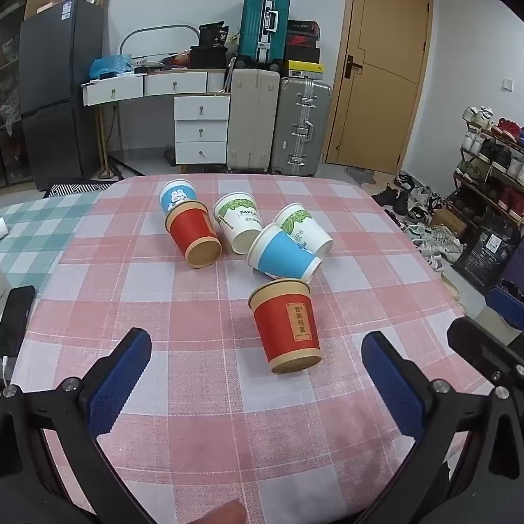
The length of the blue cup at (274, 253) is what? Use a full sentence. The object referred to as the blue cup at (274, 253) is roughly 9 centimeters long.
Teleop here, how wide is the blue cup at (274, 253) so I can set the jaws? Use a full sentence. The span of the blue cup at (274, 253) from edge to edge is 6 centimeters.
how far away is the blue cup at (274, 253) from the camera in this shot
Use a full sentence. The range from the camera to the blue cup at (274, 253) is 33 centimeters.
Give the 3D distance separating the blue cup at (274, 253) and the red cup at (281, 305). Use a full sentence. The real-world distance between the blue cup at (274, 253) and the red cup at (281, 305) is approximately 10 centimeters.
